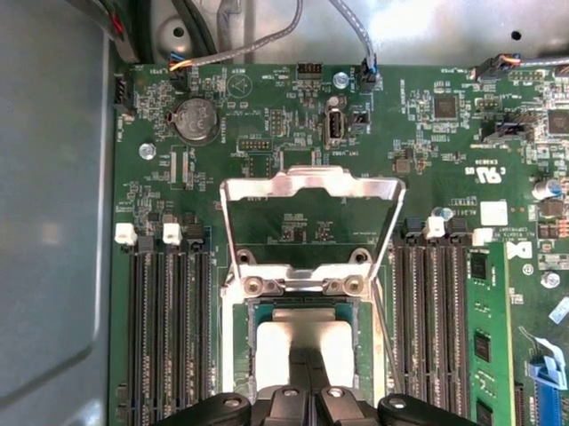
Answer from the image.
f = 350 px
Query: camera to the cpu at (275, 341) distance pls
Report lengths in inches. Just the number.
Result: 6.1
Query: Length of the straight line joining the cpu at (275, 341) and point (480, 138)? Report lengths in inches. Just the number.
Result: 5.5
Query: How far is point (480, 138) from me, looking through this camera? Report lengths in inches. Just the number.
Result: 6.8
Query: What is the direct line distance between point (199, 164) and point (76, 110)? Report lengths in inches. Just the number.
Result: 2.2
